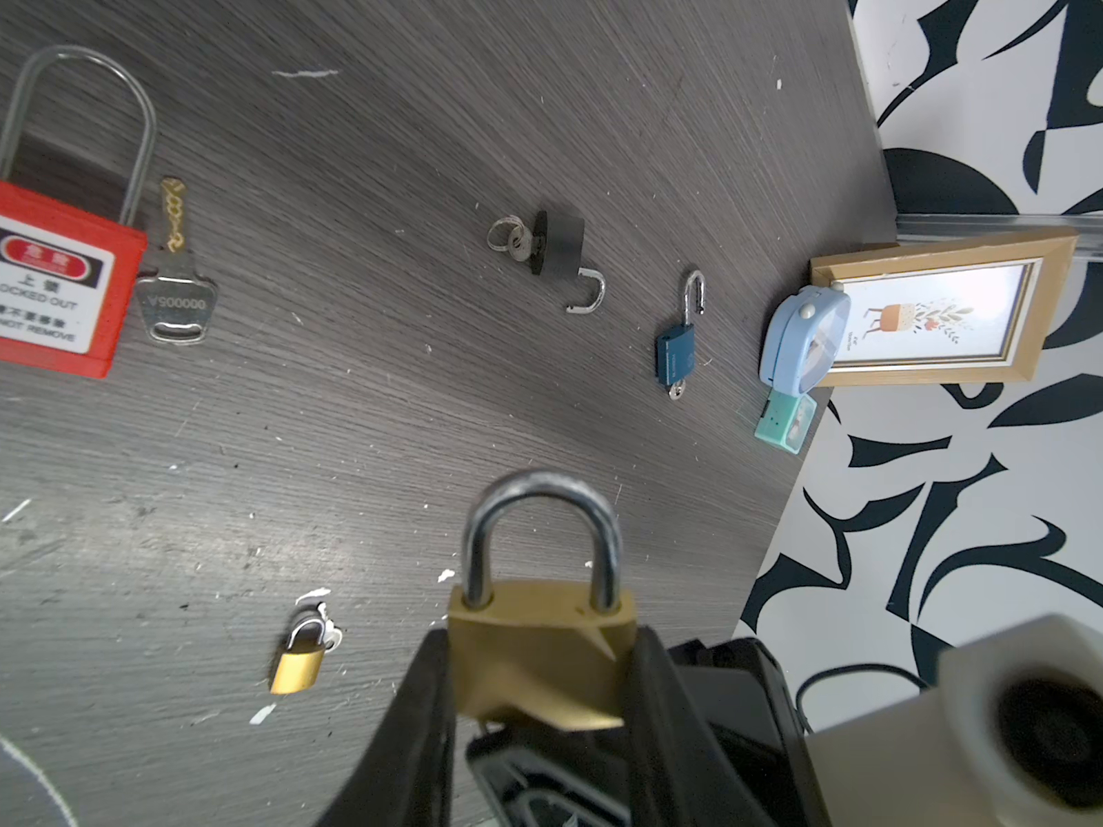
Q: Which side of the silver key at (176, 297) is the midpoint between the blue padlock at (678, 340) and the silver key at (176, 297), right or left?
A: Right
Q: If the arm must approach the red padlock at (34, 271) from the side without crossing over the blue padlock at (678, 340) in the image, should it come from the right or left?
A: Left
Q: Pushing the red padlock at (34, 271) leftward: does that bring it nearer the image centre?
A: No
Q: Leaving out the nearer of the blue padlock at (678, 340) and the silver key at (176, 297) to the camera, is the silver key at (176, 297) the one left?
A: No
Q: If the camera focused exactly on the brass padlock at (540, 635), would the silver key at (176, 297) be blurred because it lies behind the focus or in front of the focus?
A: Behind the focus
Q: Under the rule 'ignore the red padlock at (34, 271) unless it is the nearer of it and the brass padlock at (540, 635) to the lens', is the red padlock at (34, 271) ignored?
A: Yes
